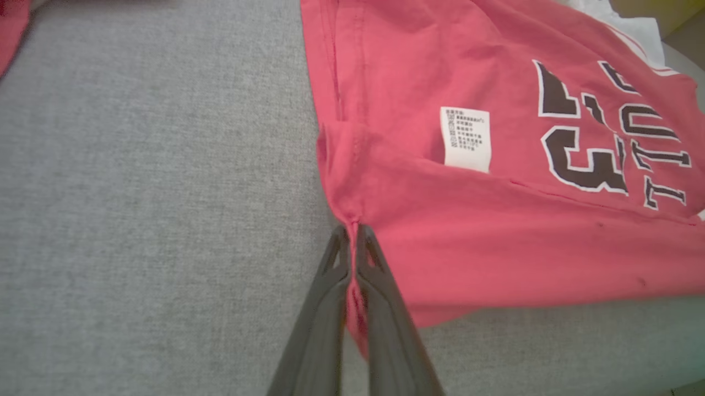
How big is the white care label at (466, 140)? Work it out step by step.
Physical span ≈ 3.0 cm
Edges: (464, 108), (468, 168)
Span in pixels = √((468 − 464)² + (168 − 108)²) = 60 px
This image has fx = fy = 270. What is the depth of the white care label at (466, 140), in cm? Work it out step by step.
Depth = focal length × physical span ÷ span in pixels = 270 × 3.0 ÷ 60 = 13.5 cm
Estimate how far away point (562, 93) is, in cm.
17.9
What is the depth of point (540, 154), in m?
0.17
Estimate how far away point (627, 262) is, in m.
0.15
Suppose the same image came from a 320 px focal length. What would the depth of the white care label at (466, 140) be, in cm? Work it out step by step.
Depth = focal length × physical span ÷ span in pixels = 320 × 3.0 ÷ 60 = 16.0 cm
